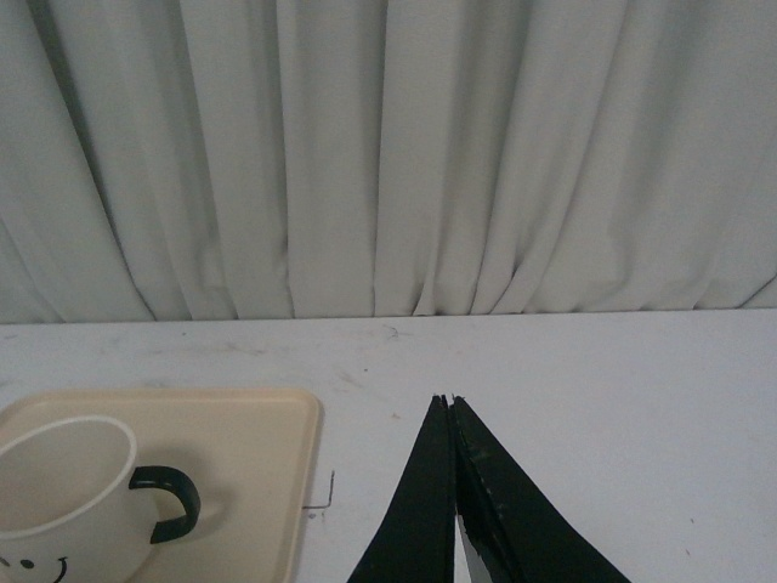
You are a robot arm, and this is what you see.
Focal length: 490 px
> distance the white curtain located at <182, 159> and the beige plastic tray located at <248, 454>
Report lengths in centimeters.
About 29.3 cm.
